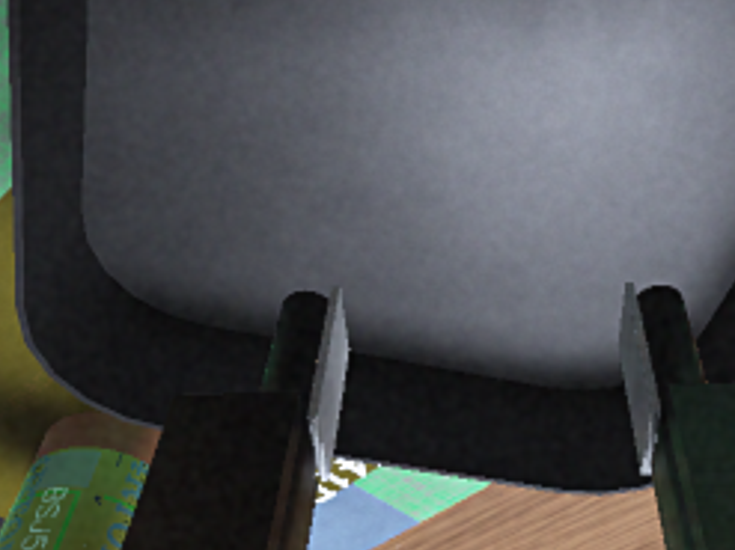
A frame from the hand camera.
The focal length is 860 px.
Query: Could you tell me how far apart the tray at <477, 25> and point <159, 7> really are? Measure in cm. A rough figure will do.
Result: 8 cm
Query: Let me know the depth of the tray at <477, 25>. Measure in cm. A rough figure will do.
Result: 21 cm
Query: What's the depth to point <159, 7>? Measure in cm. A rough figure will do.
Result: 22 cm
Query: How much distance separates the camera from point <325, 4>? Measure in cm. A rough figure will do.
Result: 21 cm
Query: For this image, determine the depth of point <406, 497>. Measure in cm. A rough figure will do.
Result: 36 cm
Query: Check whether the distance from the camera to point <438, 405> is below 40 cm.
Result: yes
